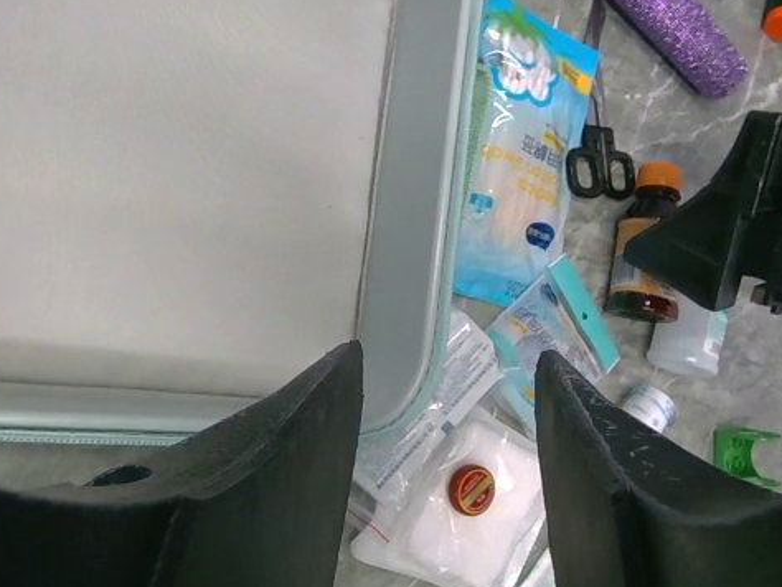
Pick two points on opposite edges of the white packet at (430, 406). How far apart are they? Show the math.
Physical size ~ 9.9 cm
Edge pixels: (369, 492), (483, 333)
Apparent size = sqrt((483 - 369)**2 + (492 - 333)**2) = 196 px
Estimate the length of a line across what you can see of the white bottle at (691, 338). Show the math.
Physical size ~ 4.3 cm
Edge pixels: (655, 327), (720, 348)
Apparent size = sqrt((720 - 655)**2 + (348 - 327)**2) = 68 px
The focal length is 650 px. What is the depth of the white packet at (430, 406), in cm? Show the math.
Depth = focal length * physical size / apparent size = 650 * 9.9 / 196 = 32.8 cm
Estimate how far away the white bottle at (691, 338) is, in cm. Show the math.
Depth = focal length * physical size / apparent size = 650 * 4.3 / 68 = 41.1 cm
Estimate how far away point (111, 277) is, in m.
0.270
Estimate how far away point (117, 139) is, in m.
0.274
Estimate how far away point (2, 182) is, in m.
0.251
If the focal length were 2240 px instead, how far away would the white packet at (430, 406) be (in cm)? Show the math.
Depth = focal length * physical size / apparent size = 2240 * 9.9 / 196 = 113.1 cm
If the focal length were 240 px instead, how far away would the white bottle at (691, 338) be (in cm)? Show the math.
Depth = focal length * physical size / apparent size = 240 * 4.3 / 68 = 15.2 cm
